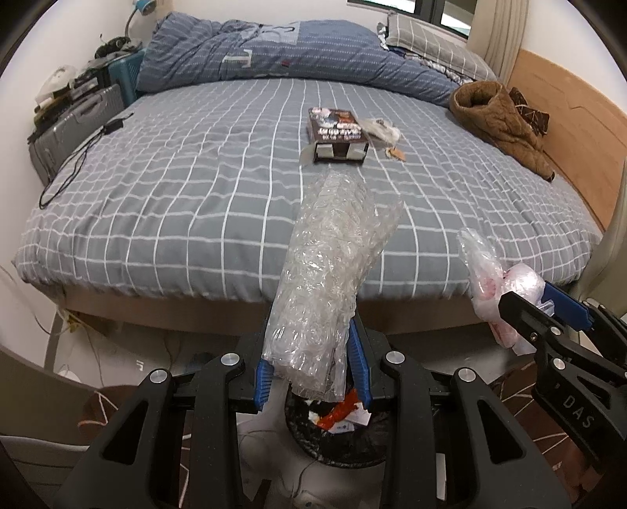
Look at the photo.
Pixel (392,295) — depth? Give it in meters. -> 0.294 meters
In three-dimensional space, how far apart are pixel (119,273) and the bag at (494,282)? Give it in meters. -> 0.415 meters
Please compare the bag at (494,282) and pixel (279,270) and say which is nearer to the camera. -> the bag at (494,282)
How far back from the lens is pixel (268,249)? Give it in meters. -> 0.273 meters
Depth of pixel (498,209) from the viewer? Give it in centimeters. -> 36.5 centimeters
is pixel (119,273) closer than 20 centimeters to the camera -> no
